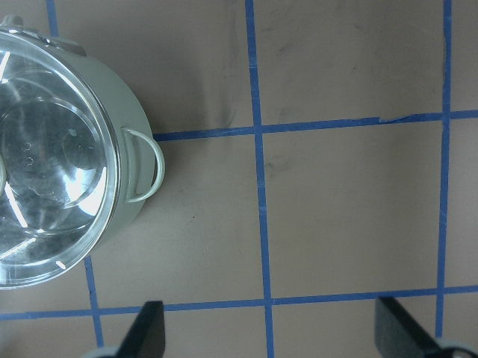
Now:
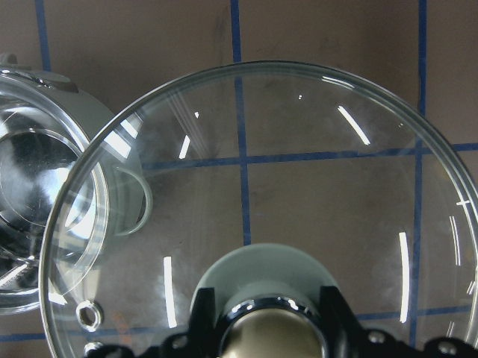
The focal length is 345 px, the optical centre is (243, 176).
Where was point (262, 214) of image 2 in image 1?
[278, 186]
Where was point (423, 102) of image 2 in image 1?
[448, 64]
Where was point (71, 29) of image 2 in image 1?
out of view
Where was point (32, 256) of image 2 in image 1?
[41, 230]
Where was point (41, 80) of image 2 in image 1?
[48, 40]
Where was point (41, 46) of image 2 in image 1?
[48, 14]
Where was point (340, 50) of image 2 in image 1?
[359, 10]
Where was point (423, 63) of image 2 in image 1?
[449, 22]
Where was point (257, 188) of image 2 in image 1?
[272, 158]
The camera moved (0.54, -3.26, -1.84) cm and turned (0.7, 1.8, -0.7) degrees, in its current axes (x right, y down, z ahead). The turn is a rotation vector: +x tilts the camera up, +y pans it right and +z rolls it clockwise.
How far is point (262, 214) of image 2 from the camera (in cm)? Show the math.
Match in image 1: (278, 186)
Lens distortion: small
Without the rotation = (278, 186) rotated by (-0.7, -1.8, 0.7) degrees = (267, 191)
Shift in y = 191 - 214 = -23 px
Pixels from centre = 191 - 176 = 15 px
Depth = (focal length · move down - pixels from centre · move ahead) / shift = (345 · (-3.26) - 15 · (-1.84)) / (-23) = (-1124.7 - (-27.6)) / (-23) = -1097.1 / (-23) = 47.7 cm
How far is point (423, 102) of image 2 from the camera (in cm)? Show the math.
Match in image 1: (448, 64)
Lens distortion: small
Without the rotation = (448, 64) rotated by (-0.7, -1.8, 0.7) degrees = (434, 73)
Shift in y = 73 - 102 = -29 px
Pixels from centre = 73 - 176 = -103 px
Depth = (focal length · move down - pixels from centre · move ahead) / shift = (345 · (-3.26) - (-103) · (-1.84)) / (-29) = (-1124.7 - 189.52) / (-29) = -1314.22 / (-29) = 45.3 cm
